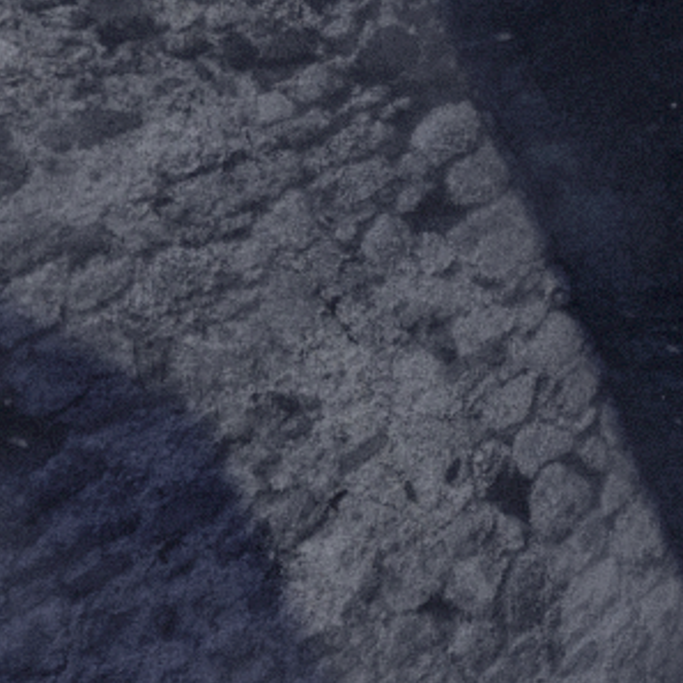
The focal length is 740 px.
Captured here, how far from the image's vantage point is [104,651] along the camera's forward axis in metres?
1.98

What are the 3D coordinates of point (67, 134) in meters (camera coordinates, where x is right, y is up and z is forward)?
(-0.80, 0.60, 2.01)

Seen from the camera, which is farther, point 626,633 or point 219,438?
point 626,633

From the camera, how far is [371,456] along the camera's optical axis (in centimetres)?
249

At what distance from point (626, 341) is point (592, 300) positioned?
0.65 feet

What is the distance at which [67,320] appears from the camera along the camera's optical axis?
1.98 metres

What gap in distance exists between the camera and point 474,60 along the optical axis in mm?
2884

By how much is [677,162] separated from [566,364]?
0.87 meters

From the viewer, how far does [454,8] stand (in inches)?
112

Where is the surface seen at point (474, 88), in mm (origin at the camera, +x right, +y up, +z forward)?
(501, 990, 2872)

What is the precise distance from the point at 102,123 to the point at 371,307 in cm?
107

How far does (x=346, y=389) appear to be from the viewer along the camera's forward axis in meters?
2.46

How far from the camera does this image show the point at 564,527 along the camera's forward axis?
2.93 m

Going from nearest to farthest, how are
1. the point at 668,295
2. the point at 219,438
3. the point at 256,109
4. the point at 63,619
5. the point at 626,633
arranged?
the point at 63,619
the point at 219,438
the point at 256,109
the point at 668,295
the point at 626,633

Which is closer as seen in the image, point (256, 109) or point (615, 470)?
point (256, 109)

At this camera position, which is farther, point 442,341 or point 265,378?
point 442,341

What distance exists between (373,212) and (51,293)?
1142 millimetres

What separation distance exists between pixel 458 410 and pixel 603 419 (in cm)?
73

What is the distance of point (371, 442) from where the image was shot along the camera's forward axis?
8.19ft

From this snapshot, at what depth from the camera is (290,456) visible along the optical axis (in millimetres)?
2330

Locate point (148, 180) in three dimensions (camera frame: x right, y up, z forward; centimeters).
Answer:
(-59, 49, 213)

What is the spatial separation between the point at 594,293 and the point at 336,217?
113cm

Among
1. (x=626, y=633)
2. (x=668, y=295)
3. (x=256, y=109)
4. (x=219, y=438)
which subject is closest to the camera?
(x=219, y=438)
